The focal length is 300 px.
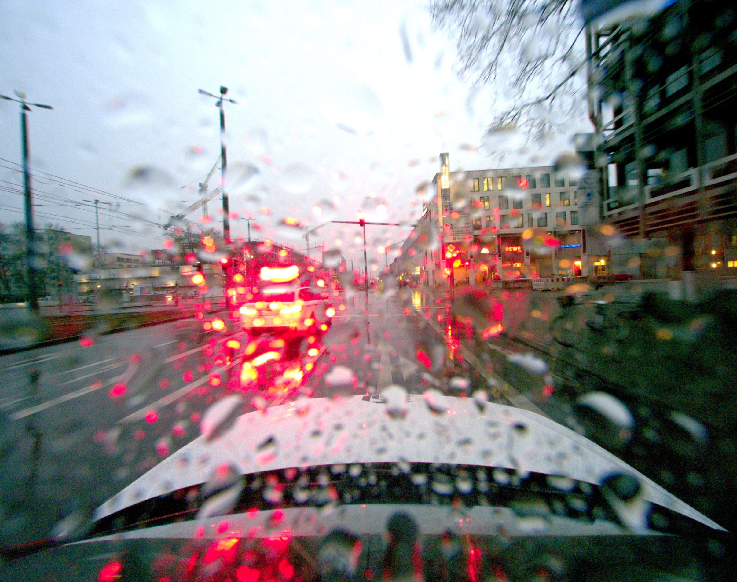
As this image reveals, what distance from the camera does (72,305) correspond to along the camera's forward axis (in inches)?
827

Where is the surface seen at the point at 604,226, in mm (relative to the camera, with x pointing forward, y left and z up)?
(15725, -13101, 3547)

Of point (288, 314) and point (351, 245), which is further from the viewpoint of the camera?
point (351, 245)

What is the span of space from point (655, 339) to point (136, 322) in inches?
668

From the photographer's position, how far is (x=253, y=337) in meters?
7.94

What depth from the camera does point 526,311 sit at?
11592mm

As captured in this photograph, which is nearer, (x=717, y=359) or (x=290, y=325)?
(x=717, y=359)

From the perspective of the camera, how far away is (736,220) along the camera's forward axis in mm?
11754

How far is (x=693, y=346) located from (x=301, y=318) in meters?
8.37

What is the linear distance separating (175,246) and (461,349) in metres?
19.5

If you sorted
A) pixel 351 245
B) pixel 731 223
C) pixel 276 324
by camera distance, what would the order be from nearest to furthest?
pixel 276 324, pixel 731 223, pixel 351 245

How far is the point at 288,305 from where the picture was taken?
8.04 m

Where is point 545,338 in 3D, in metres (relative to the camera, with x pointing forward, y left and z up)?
(6.77, -4.14, -1.09)

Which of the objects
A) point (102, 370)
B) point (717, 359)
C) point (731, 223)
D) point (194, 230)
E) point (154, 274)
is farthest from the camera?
point (154, 274)

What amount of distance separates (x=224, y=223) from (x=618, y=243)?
66189mm

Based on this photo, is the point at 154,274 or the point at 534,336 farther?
the point at 154,274

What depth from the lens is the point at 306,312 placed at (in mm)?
8259

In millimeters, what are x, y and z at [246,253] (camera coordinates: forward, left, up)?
(20827, 8425, 2548)

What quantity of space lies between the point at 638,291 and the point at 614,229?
4.40 m

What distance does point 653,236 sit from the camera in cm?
1624

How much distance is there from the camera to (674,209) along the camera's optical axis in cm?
1193

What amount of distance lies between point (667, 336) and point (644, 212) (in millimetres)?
10754

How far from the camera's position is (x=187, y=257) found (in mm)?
19812
